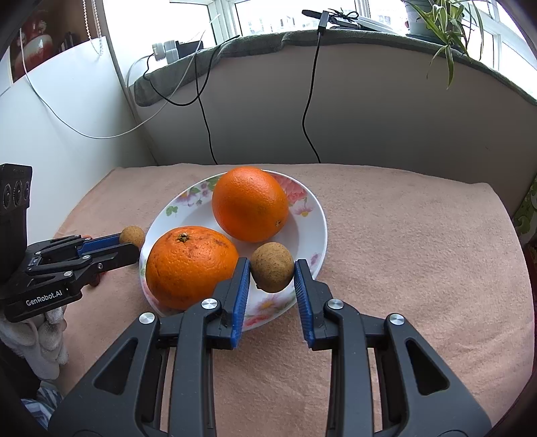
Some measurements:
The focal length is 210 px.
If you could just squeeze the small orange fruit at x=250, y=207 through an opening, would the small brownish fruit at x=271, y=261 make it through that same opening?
Yes
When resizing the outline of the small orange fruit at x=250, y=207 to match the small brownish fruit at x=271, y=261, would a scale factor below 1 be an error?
No
